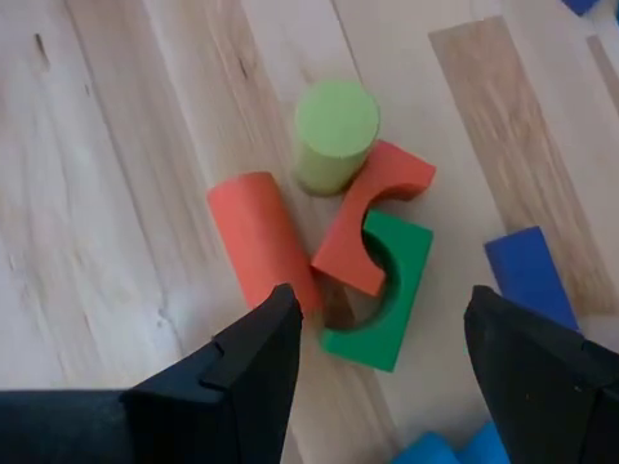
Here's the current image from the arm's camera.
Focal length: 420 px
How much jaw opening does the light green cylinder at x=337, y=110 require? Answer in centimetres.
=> 2.6 cm.
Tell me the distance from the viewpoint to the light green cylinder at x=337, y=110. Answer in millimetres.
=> 144 mm.
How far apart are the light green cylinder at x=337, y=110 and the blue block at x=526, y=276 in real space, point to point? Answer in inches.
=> 4.6 in.
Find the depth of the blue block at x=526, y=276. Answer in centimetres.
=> 19.3 cm.
